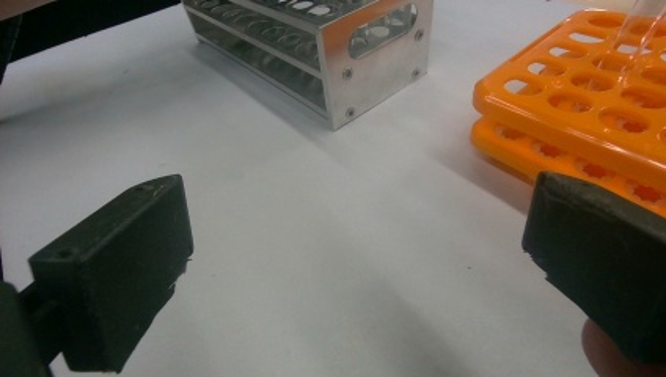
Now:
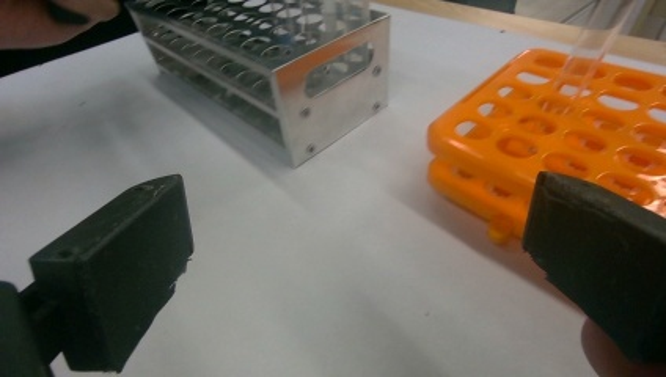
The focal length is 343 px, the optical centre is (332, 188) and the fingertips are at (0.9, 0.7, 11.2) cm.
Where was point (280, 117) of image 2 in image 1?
[323, 77]
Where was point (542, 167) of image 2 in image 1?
[598, 122]
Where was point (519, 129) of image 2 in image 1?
[572, 86]
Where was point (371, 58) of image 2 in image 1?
[413, 22]
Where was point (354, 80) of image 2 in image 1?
[396, 43]
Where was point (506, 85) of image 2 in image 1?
[558, 45]
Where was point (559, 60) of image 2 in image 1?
[616, 19]
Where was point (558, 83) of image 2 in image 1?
[615, 42]
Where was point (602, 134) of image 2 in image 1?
[662, 89]
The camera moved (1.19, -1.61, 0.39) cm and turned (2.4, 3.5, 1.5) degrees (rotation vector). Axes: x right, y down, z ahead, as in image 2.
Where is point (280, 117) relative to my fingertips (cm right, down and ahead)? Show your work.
In image 1: (323, 77)
Lens distortion: small
Corrected for the turn = (323, 77) rotated by (-2.4, -3.5, -1.5) degrees = (300, 93)
Shift in y = 93 − 117 = -24 px
Pixels from centre = 93 − 188 = -95 px
Depth = (focal length × move down − pixels from centre × move ahead) ÷ shift = (343 × (-1.61) − (-95) × 0.39) ÷ (-24) = (-552.23 − (-37.05)) ÷ (-24) = -515.18 ÷ (-24) = 21.5 cm
Right of the camera = (x − centre x) × depth ÷ focal length = (280 − 332) × 21.5 ÷ 343 = -3.3 cm
Down from the camera = (y − centre y) × depth ÷ focal length = (117 − 188) × 21.5 ÷ 343 = -4.5 cm
From the fingertips = (right, down, depth) − fingertips = (-3.3, -4.5, 21.5) − (0.9, 0.7, 11.2) = (-4.2, -5.2, 10.3) cm
Between the fingers? no
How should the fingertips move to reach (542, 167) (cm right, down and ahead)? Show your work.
In image 1: (598, 122)
Lens distortion: small
Corrected for the turn = (598, 122) rotated by (-2.4, -3.5, -1.5) degrees = (563, 133)
Shift in y = 133 − 167 = -34 px
Pixels from centre = 133 − 188 = -55 px
Depth = (focal length × move down − pixels from centre × move ahead) ÷ shift = (343 × (-1.61) − (-55) × 0.39) ÷ (-34) = (-552.23 − (-21.45)) ÷ (-34) = -530.78 ÷ (-34) = 15.6 cm
Right of the camera ≈ 9.7 cm
Down from the camera ≈ -1.0 cm
From the fingertips = (right, down, depth) − fingertips = (9.7, -1.0, 15.6) − (0.9, 0.7, 11.2) = (8.8, -1.7, 4.4) cm
Between the fingers? no
